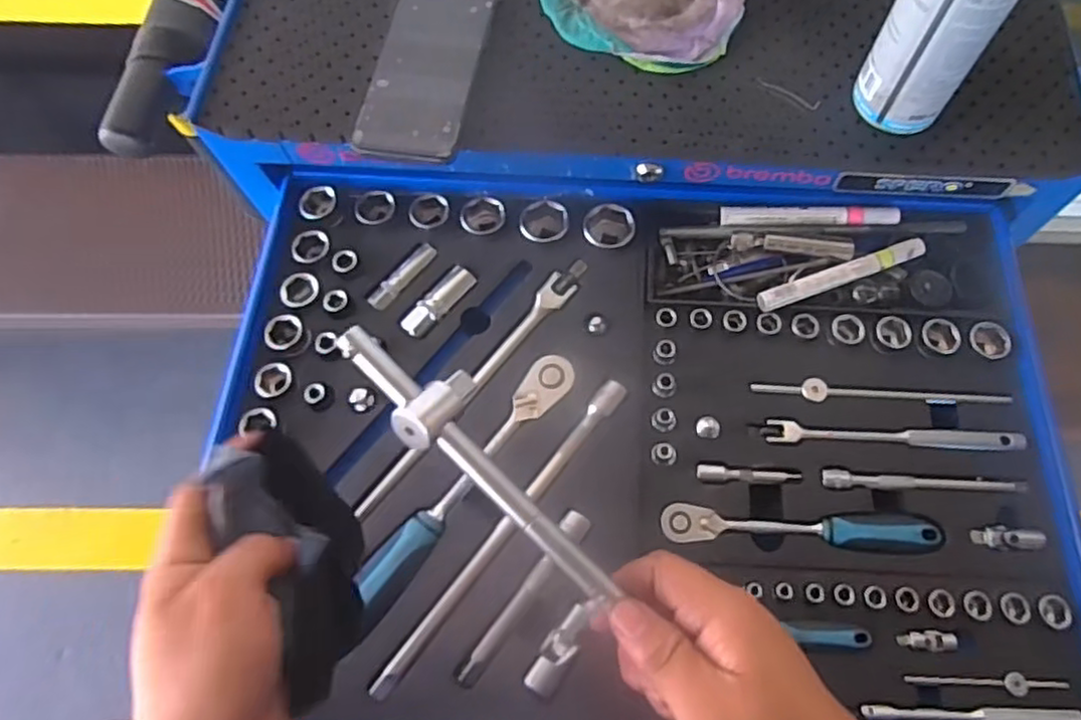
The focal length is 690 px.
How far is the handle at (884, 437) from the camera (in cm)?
49.7
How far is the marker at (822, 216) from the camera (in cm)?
55.9
